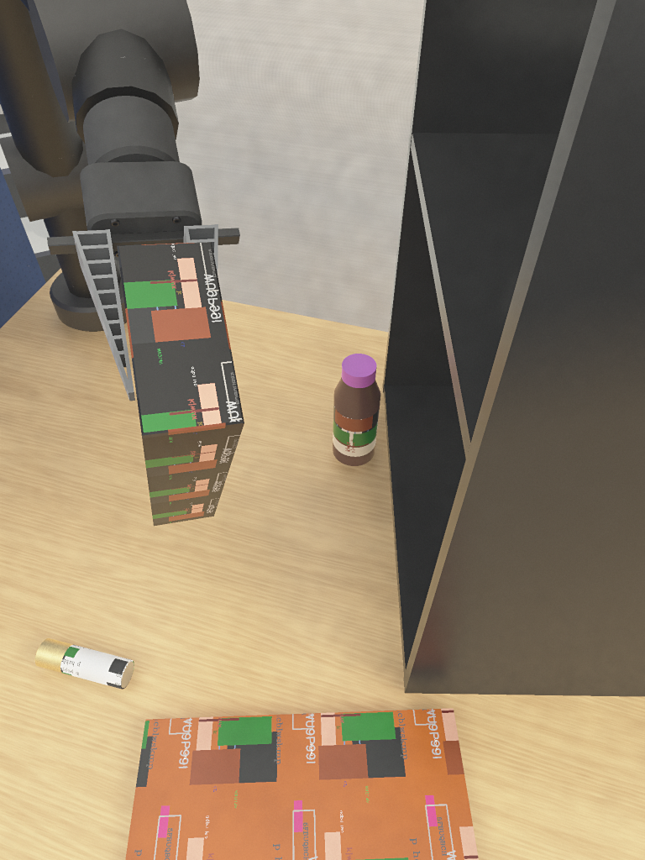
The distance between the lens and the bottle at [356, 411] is 54.8 cm.
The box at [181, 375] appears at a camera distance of 24.4 cm.
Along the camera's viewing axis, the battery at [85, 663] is 45.9 cm out.
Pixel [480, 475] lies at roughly 26.2 cm from the camera.
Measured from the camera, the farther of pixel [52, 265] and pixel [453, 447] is pixel [52, 265].
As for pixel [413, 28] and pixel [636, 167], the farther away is pixel [413, 28].
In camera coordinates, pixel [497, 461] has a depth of 25.5 cm.
